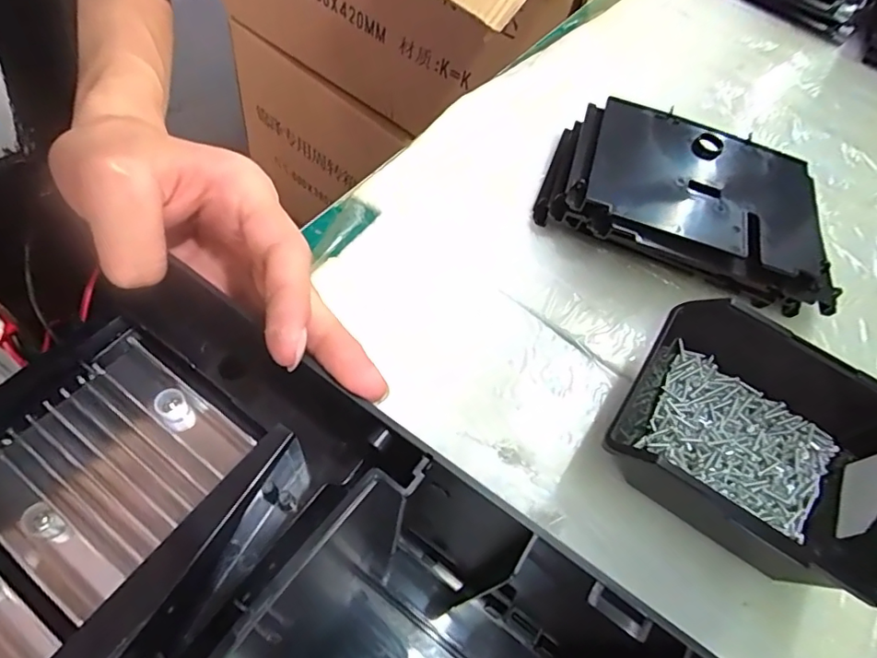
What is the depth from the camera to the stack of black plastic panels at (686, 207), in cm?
39.9
